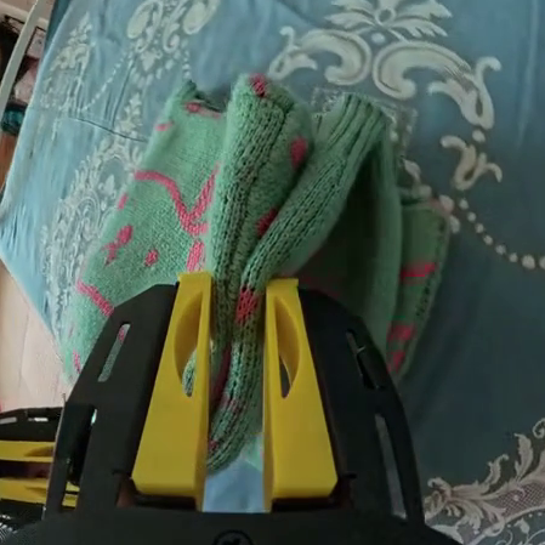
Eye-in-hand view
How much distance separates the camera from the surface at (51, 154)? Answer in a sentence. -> It's 75.7 centimeters away.
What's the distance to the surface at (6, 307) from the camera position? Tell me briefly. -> Estimated at 270.3 centimeters.
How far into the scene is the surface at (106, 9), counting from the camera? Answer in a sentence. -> It's about 67.3 centimeters away.
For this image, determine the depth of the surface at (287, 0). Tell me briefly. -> Depth: 39.9 centimeters.
